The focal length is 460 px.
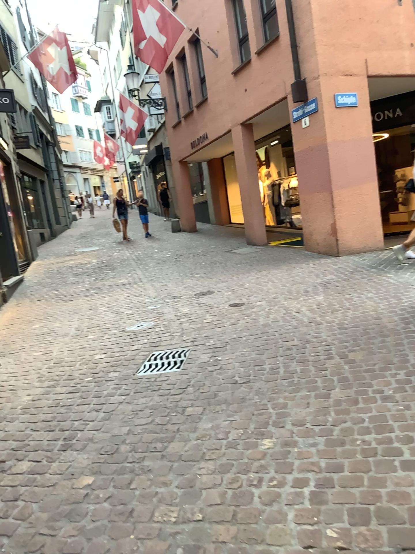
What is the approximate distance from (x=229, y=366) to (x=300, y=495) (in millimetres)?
1610

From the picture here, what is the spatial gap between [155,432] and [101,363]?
147 centimetres

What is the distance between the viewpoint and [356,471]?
202cm

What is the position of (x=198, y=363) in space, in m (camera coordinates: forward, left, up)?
(3.65, 0.06, -0.73)

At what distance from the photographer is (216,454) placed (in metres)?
2.33

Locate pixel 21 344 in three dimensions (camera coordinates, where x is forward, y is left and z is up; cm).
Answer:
(482, 194, -77)

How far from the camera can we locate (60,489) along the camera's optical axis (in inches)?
89.8

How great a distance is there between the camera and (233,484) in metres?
2.08

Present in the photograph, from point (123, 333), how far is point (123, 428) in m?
2.08

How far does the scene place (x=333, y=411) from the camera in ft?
8.43

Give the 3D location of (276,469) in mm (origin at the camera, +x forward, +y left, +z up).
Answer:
(2129, -324, -917)

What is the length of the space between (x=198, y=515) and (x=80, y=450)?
0.97 metres

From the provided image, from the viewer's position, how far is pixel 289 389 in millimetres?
2934

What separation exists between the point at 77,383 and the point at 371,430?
2.25m

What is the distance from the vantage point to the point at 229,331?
4387 mm

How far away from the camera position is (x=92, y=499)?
2.16 m

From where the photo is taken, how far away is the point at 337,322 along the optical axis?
4141 millimetres
